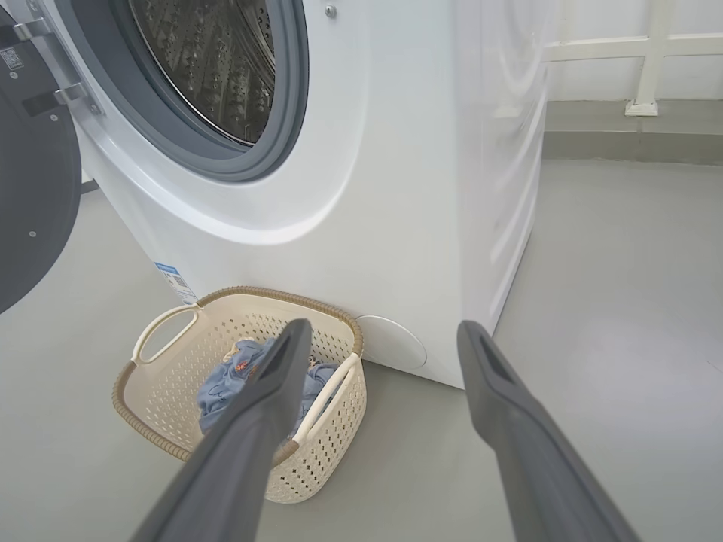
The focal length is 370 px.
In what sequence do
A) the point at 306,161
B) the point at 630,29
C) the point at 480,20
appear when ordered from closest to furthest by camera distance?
the point at 480,20
the point at 306,161
the point at 630,29

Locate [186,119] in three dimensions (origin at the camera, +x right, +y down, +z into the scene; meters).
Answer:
(-0.239, -0.207, 0.525)

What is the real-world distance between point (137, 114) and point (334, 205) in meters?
0.303

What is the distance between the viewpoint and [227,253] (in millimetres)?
549

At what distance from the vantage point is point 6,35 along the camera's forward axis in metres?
0.429

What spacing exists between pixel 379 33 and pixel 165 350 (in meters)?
0.475

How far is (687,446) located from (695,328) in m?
0.201

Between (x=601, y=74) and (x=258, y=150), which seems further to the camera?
(x=601, y=74)

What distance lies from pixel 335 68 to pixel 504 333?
0.446m

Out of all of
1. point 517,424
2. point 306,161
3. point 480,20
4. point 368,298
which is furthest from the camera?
point 368,298

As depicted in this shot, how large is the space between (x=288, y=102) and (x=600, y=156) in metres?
0.903

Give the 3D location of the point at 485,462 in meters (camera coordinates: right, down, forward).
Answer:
(0.150, 0.233, 0.429)

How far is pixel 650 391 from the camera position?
1.484ft

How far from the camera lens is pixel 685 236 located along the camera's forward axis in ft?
2.182

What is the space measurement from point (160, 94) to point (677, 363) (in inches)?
31.24

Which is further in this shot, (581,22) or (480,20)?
(581,22)

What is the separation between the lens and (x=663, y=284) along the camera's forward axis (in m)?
0.588

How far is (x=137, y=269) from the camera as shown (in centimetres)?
100.5

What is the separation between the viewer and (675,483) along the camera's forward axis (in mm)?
365

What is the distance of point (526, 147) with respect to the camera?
0.520 m

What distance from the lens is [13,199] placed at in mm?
467

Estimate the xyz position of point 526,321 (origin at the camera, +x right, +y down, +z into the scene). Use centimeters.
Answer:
(26.7, 8.1, 58.9)
